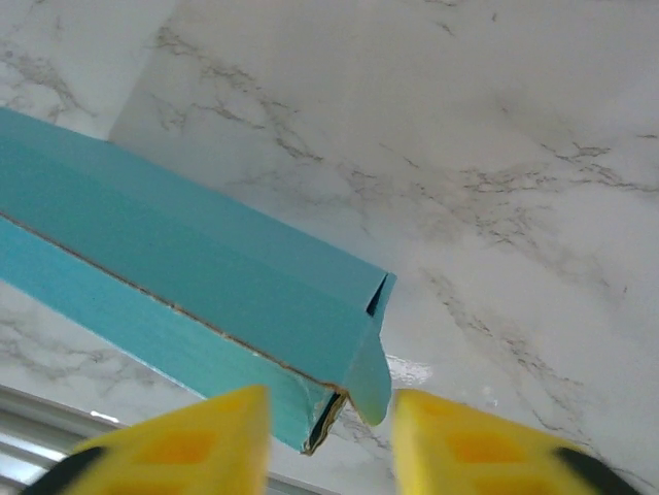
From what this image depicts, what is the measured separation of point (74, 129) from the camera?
260 mm

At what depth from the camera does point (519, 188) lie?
0.709 feet

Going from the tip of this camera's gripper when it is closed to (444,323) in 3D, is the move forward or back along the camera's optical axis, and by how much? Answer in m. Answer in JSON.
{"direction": "forward", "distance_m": 0.141}

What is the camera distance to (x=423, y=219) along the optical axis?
0.228 meters

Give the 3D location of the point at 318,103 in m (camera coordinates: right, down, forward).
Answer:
(-0.006, -0.083, 0.229)

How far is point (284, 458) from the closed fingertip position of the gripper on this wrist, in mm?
205

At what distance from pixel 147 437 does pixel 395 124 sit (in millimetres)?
197

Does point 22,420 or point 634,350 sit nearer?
point 634,350

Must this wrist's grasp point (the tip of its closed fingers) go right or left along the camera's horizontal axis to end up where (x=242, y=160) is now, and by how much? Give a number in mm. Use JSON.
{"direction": "left", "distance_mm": 53}

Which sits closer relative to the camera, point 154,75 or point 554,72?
point 554,72

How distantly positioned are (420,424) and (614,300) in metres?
0.197

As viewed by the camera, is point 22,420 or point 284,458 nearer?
point 284,458

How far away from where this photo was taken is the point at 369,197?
232mm

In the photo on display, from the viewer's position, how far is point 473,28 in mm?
208

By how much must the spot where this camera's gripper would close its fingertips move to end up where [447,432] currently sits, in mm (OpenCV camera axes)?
(20, -5, -24)

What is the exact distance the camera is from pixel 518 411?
23.5cm

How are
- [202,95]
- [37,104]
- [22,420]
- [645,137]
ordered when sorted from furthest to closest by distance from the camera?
[22,420]
[37,104]
[202,95]
[645,137]

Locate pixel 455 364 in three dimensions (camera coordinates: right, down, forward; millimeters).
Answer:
(74, 67, 237)

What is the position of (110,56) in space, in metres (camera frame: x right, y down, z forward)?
(-0.135, -0.120, 0.248)

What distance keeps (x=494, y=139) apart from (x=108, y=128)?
23.3cm

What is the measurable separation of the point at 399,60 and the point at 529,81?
0.068 m

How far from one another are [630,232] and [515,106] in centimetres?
8.9

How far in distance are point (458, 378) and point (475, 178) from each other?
11.6cm

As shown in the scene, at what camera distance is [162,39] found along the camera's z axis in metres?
0.240

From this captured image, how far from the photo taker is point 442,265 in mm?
230

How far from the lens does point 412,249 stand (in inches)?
9.12

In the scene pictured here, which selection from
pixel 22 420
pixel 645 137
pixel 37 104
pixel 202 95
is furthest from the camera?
pixel 22 420
